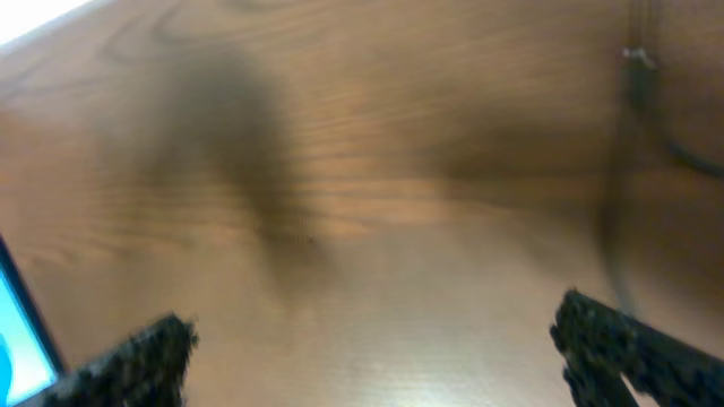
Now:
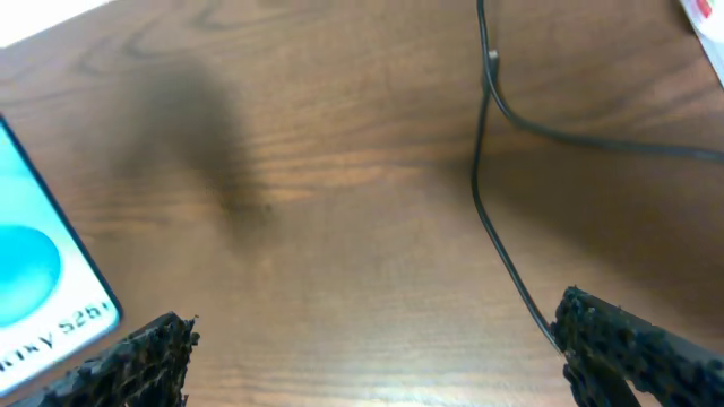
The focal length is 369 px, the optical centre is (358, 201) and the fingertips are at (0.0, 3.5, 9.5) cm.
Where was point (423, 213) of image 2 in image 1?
[522, 272]
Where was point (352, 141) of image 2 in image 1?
[424, 165]
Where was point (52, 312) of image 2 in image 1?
out of view
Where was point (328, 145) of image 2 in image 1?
[391, 167]
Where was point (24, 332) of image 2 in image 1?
out of view
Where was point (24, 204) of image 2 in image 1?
out of view
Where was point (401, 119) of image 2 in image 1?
[495, 140]
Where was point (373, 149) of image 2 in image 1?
[455, 179]
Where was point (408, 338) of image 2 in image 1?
out of view
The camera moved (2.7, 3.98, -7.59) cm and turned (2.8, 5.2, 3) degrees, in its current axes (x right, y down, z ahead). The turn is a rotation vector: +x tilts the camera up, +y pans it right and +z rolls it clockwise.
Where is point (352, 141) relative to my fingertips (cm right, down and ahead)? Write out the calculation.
In image 1: (424, 165)
Lens distortion: small
With the camera's turn undone = (424, 165) rotated by (-2.8, -5.2, -3) degrees = (388, 181)
Shift in y = 181 - 141 = 40 px
Pixels from centre = 181 - 201 = -20 px
Depth = (focal length × move down - pixels from centre × move ahead) / shift = (369 × 3.98 - (-20) × (-7.59)) / 40 = (1468.62 - 151.8) / 40 = 1316.82 / 40 = 32.9 cm
Right of the camera = (x - centre x) × depth / focal length = (352 - 358) × 32.9 / 369 = -0.5 cm
Down from the camera = (y - centre y) × depth / focal length = (141 - 201) × 32.9 / 369 = -5.3 cm
Offset = (right, down, depth) - fingertips = (-0.5, -5.3, 32.9) - (0.0, 3.5, 9.5) = (-0.5, -8.8, 23.4) cm
Between the fingers? no
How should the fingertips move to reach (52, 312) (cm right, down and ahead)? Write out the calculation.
In image 1: out of view, so can't triangulate
Depth ≈ 20.1 cm
Right of the camera ≈ -16.9 cm
Down from the camera ≈ 6.1 cm
Offset = (right, down, depth) - fingertips = (-16.9, 6.1, 20.1) - (0.0, 3.5, 9.5) = (-16.9, 2.6, 10.6) cm
Between the fingers? no
